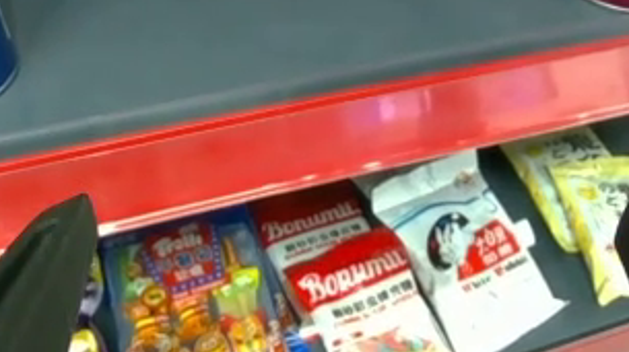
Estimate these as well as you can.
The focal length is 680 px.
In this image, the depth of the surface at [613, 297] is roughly 716 mm.
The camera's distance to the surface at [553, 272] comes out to 739 mm.
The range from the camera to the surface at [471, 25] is 341 mm.
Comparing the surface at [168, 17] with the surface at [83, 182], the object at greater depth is the surface at [168, 17].
